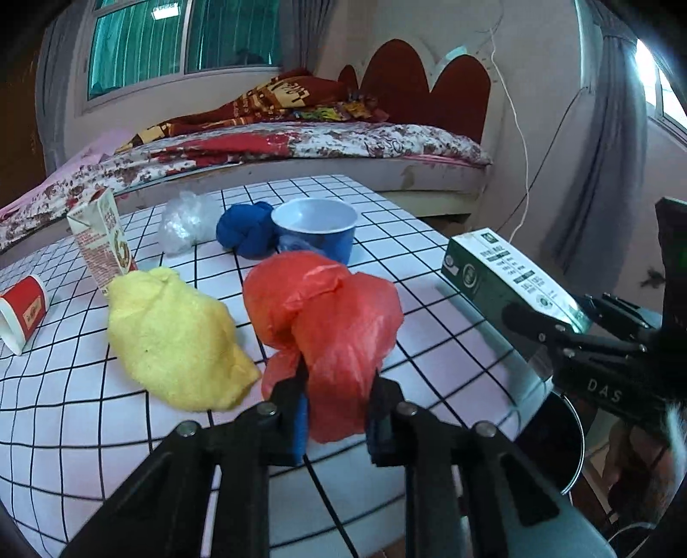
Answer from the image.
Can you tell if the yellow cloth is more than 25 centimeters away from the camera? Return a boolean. false
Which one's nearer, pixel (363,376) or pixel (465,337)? pixel (363,376)
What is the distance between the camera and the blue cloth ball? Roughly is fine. 24 centimeters
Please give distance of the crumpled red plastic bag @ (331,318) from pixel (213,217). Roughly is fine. 25 centimeters
